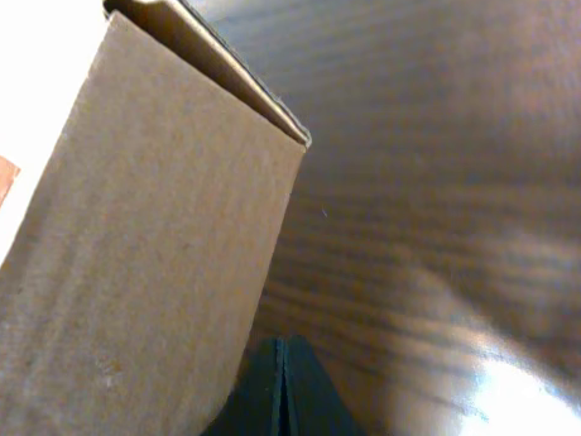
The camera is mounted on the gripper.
Which is at less depth: pixel (365, 321) or pixel (202, 154)? Answer: Pixel (202, 154) is closer to the camera.
Say how far pixel (455, 365) is from pixel (550, 116). Answer: The distance is about 68mm.
I'd like to know which is nearer the camera: pixel (550, 116) or pixel (336, 49). Answer: Looks like pixel (550, 116).
